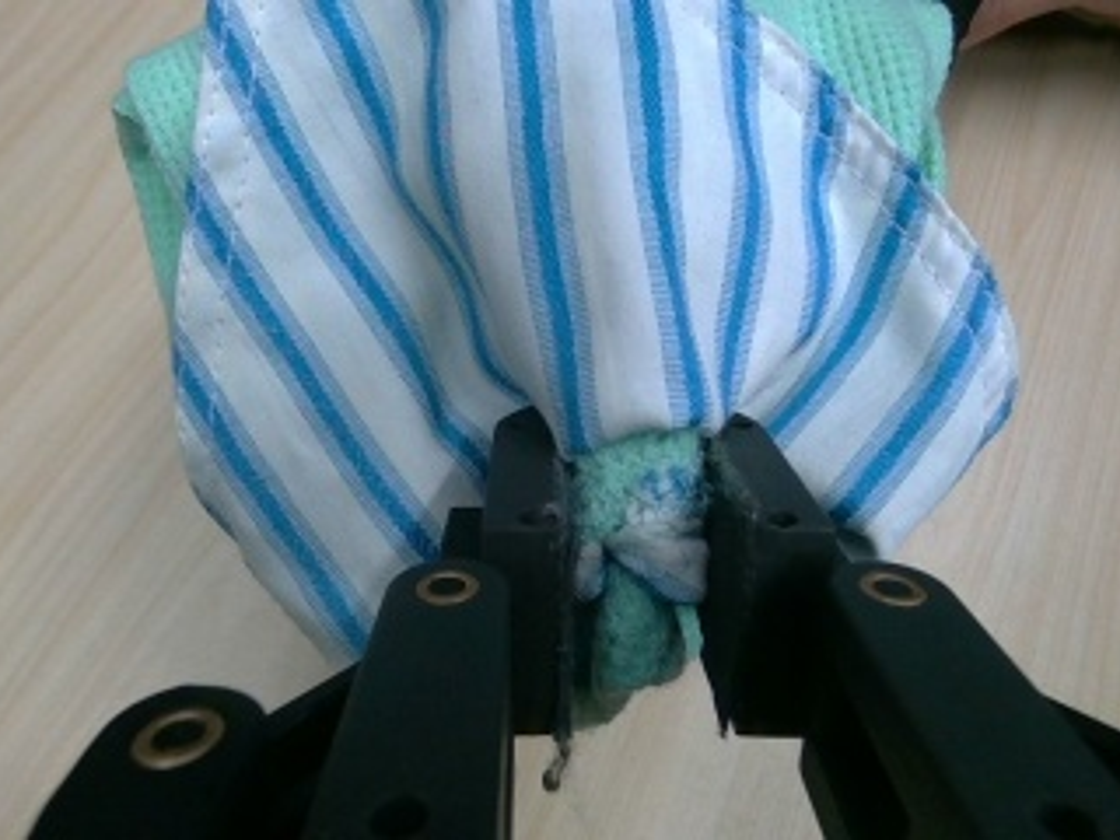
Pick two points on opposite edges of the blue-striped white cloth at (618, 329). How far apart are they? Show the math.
True span ≈ 10.7 cm
Edge pixels: (173, 329), (1013, 329)
Apparent span = 1013 − 173 = 840 px
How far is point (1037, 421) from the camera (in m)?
0.252
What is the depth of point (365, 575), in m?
0.103
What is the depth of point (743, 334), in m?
0.092
